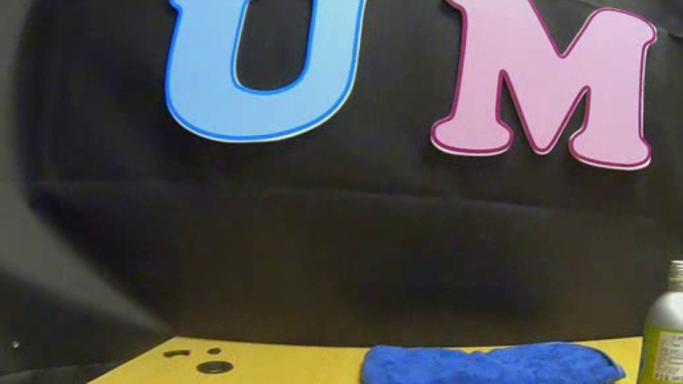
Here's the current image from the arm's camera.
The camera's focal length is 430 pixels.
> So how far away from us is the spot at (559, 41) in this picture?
approx. 582 mm
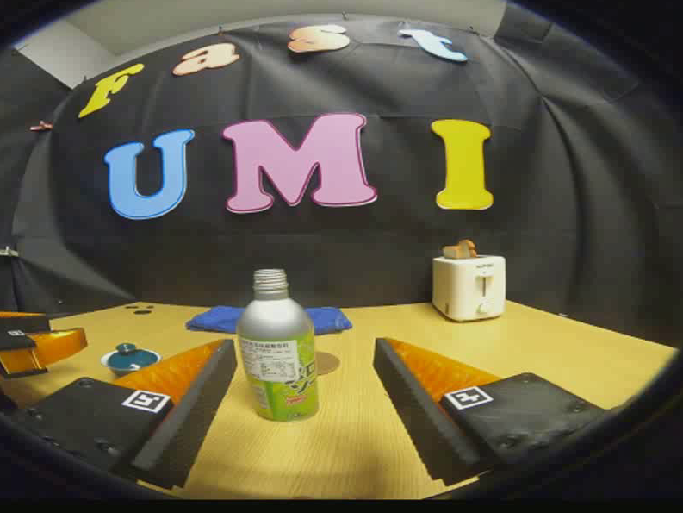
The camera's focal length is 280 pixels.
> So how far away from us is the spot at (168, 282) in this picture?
approx. 702 mm
